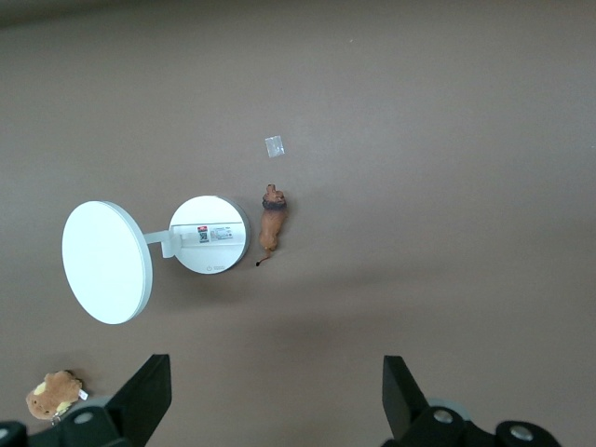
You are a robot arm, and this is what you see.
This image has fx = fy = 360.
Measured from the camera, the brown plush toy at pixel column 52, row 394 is 57.2cm away.
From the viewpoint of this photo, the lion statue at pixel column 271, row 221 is 50.5cm away.
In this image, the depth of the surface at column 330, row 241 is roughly 56.0cm.
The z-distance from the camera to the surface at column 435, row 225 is 54.8cm.
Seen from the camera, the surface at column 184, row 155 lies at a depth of 56.4cm.
